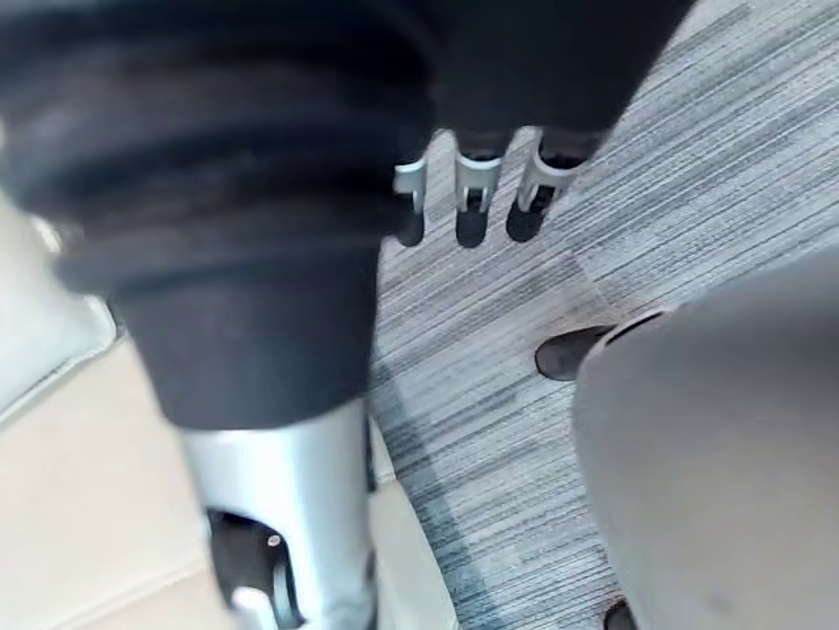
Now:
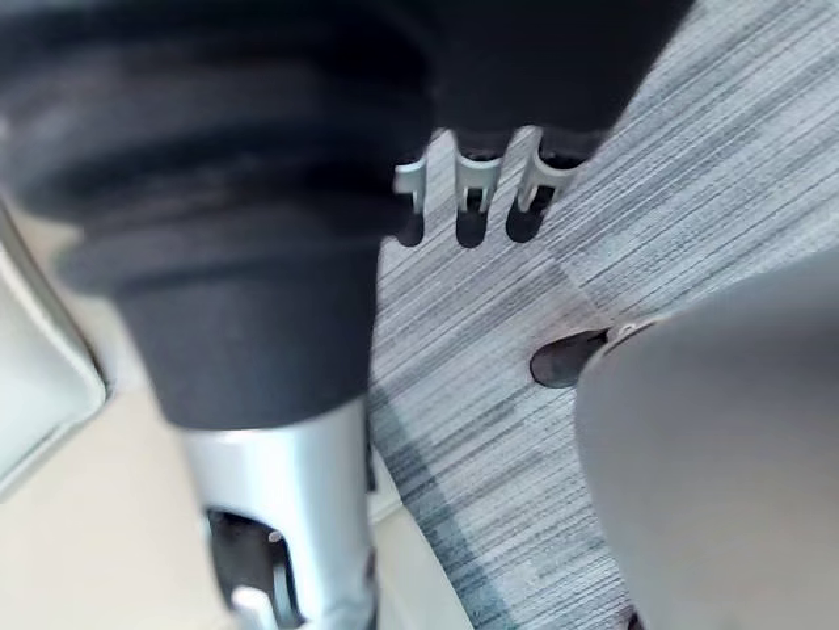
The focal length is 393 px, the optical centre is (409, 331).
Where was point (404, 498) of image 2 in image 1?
[398, 472]
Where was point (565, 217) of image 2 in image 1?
[585, 210]
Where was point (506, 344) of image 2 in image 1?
[514, 332]
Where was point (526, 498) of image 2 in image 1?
[517, 484]
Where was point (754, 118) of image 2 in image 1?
[787, 126]
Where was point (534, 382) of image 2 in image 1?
[537, 372]
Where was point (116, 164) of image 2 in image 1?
on the gripper
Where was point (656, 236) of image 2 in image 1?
[675, 237]
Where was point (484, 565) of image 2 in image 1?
[469, 545]
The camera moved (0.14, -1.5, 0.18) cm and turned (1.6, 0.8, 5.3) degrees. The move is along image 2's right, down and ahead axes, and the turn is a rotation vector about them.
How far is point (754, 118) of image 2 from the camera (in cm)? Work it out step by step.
In image 1: (787, 126)
Lens distortion: too large to triangulate
Depth by eye ≈ 49.9 cm
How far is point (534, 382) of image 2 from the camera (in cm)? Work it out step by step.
In image 1: (537, 372)
Lens distortion: small
Corrected for the turn = (537, 372) rotated by (-1.6, -0.8, -5.3) degrees = (535, 371)
Shift in y = 371 - 382 = -11 px
Pixels from centre = 371 - 331 = 40 px
Depth = (focal length × move down - pixels from centre × move ahead) / shift = (393 × (-1.5) - 40 × 0.18) / (-11) = (-589.5 - 7.2) / (-11) = -596.7 / (-11) = 54.2 cm
